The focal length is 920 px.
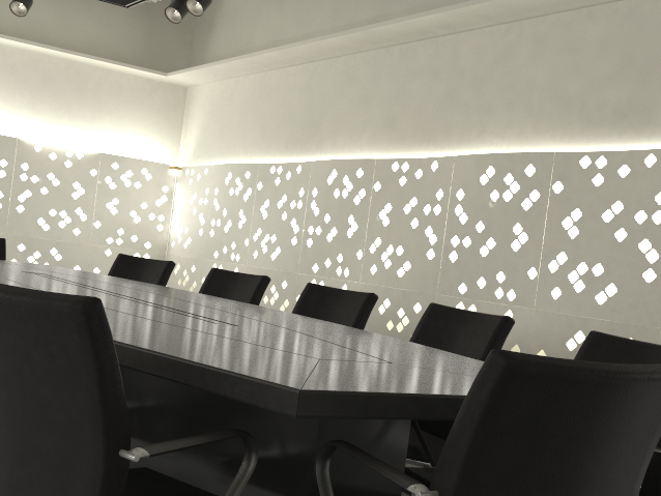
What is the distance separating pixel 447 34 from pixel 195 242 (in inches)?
101

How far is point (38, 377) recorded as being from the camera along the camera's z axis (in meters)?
1.29

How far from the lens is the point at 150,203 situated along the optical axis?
6.66 meters

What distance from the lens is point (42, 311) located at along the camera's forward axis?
124 centimetres

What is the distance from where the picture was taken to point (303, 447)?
1708 millimetres

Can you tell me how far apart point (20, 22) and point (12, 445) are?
17.8 feet

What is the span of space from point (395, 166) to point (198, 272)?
2038mm

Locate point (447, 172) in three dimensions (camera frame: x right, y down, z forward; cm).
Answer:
(55, -35, 437)

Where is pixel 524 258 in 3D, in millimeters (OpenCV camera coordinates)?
(814, 45, 3916)

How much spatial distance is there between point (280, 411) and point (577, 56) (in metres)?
2.98

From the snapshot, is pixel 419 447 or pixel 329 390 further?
pixel 419 447

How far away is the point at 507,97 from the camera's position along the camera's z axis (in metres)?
4.20

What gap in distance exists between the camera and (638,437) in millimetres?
1418

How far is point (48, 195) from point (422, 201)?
9.64ft

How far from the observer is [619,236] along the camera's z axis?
143 inches

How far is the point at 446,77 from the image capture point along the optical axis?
4.55 metres

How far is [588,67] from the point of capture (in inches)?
151

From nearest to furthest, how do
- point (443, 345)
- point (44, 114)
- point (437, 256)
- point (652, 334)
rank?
point (443, 345), point (652, 334), point (437, 256), point (44, 114)

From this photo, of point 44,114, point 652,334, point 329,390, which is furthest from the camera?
point 44,114

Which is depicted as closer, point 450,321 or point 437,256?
point 450,321

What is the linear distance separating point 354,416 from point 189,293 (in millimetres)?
2209

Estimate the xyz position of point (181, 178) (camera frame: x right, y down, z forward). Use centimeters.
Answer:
(-109, -51, 669)

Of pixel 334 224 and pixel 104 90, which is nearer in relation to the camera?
pixel 334 224
